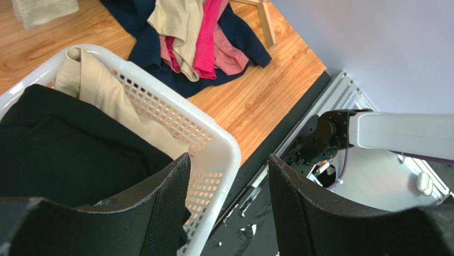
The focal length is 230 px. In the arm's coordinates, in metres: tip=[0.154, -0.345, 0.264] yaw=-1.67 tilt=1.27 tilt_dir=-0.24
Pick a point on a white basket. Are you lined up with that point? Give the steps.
White basket: pixel (215, 152)
Spot straight below the gripper: (164, 192)
Offset right in the image: about 0.057 m
Offset up in the image: about 0.056 m
Image right, in the arm's axes = (cos(yaw), sin(yaw)) = (cos(-1.67), sin(-1.67)) = (-0.099, -0.995)
Image up, in the arm's axes = (-sin(yaw), cos(yaw)) = (0.995, -0.099)
Move = offset right * image right + offset up * image up = 0.057 * (-0.099, -0.995) + 0.056 * (0.995, -0.099) = (0.050, -0.062) m
Goal = tip + move = (0.154, -0.345) + (0.050, -0.062) = (0.204, -0.407) m
Distance to move = sqrt(0.050^2 + (-0.062)^2) = 0.080 m
Lined up (within 0.02 m)? 0.080 >= 0.02, so no
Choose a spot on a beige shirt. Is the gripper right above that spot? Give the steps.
Beige shirt: pixel (86, 81)
Spot straight below the gripper: (164, 192)
Offset right in the image: about -0.123 m
Offset up in the image: about 0.115 m
Image right, in the arm's axes = (cos(yaw), sin(yaw)) = (cos(-1.67), sin(-1.67)) = (-0.099, -0.995)
Image up, in the arm's axes = (-sin(yaw), cos(yaw)) = (0.995, -0.099)
Move = offset right * image right + offset up * image up = -0.123 * (-0.099, -0.995) + 0.115 * (0.995, -0.099) = (0.127, 0.111) m
Goal = tip + move = (0.154, -0.345) + (0.127, 0.111) = (0.281, -0.234) m
Distance to move = sqrt(0.127^2 + 0.111^2) = 0.169 m
Lined up (within 0.02 m)? 0.169 >= 0.02, so no
